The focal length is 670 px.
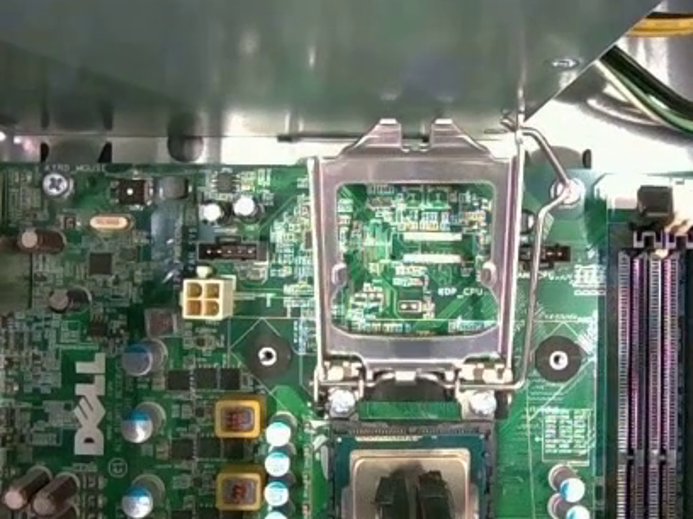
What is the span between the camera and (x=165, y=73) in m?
0.12

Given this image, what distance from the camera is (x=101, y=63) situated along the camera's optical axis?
0.378 feet

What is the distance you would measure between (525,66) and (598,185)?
7.3cm

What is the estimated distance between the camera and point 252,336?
0.18m

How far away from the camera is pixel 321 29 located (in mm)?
95

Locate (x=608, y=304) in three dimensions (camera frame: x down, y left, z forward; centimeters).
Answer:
(1.2, -6.9, 17.3)

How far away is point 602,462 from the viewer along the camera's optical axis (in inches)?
6.84

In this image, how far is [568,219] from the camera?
0.17 metres

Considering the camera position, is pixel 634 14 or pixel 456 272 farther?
pixel 456 272

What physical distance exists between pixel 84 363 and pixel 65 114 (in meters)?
0.07

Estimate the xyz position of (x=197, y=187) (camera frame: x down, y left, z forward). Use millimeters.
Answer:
(-19, 39, 178)

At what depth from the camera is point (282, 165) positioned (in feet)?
0.58

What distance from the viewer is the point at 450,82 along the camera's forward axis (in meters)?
0.12

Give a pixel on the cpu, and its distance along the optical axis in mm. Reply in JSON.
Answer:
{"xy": [362, 489], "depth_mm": 166}

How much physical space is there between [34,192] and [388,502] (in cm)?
12.0

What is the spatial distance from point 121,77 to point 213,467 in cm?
10.3

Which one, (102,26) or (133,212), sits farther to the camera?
(133,212)
